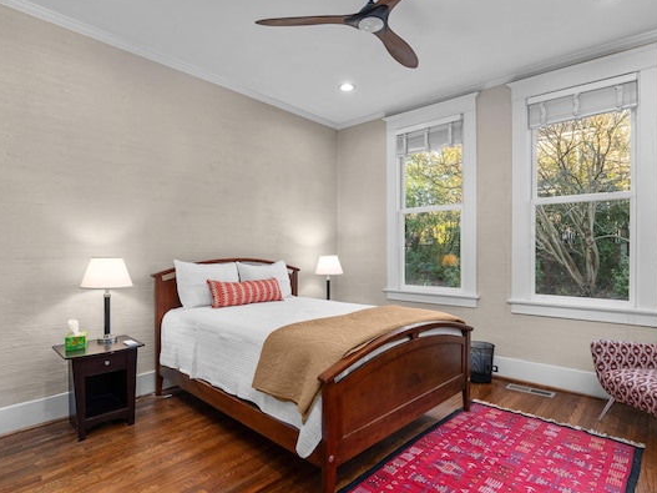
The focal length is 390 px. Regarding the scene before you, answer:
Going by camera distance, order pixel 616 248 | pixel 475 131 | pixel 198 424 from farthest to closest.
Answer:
pixel 475 131, pixel 616 248, pixel 198 424

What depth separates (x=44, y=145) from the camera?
9.30 ft

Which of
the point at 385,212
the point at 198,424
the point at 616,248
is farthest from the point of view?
the point at 385,212

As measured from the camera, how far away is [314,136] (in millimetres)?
4953

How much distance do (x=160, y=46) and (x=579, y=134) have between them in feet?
12.2

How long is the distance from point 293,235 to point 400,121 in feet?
6.04

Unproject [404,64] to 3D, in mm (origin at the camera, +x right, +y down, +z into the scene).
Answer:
(546, -1305, 2804)

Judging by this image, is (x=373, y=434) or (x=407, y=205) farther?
(x=407, y=205)

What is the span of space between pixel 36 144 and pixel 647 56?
15.2 feet

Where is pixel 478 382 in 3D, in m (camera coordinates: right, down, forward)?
(1.41, 1.28, 3.63)

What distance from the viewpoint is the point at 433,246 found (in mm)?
4409

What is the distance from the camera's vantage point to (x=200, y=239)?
148 inches

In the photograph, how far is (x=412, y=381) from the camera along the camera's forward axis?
2423 millimetres

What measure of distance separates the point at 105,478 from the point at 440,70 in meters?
4.01

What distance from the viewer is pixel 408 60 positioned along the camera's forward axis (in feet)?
9.04

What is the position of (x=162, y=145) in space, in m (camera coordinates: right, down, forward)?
(-1.48, -0.90, 3.50)

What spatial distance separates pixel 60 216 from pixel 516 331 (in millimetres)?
3993

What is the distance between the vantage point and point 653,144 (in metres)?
3.02

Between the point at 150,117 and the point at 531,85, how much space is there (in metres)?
3.46

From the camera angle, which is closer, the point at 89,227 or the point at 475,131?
the point at 89,227

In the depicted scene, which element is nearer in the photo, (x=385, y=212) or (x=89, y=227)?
(x=89, y=227)

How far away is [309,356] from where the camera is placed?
2.00 m

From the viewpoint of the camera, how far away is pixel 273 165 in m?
4.45
